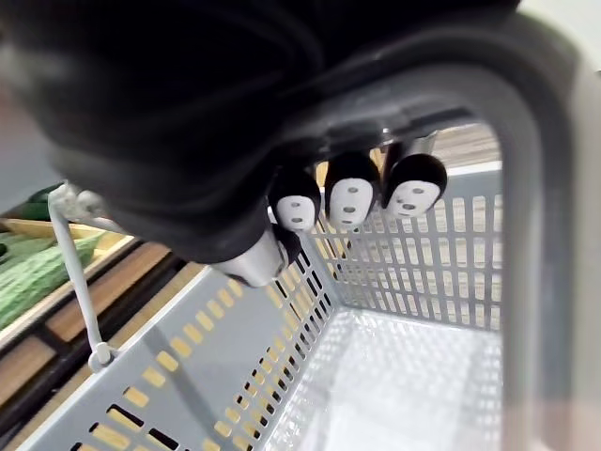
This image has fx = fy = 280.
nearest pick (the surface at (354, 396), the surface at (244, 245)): the surface at (244, 245)
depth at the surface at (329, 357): 342 mm
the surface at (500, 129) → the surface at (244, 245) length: 66 mm
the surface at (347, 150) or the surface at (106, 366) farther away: the surface at (106, 366)
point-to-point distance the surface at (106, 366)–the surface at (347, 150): 212 mm
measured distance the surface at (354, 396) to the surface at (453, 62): 320 mm
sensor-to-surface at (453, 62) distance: 52 mm
